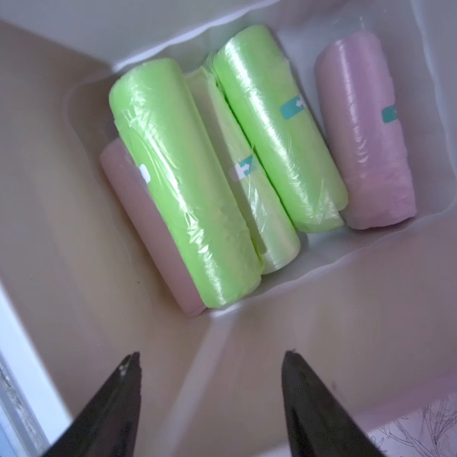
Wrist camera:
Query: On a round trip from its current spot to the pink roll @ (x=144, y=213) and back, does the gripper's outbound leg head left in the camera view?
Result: yes
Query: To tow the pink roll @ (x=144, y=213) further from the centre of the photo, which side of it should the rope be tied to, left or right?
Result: left
